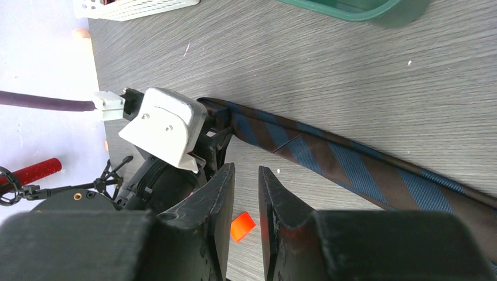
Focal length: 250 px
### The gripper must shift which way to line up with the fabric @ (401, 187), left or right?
right

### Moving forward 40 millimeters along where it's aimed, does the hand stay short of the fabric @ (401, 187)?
no

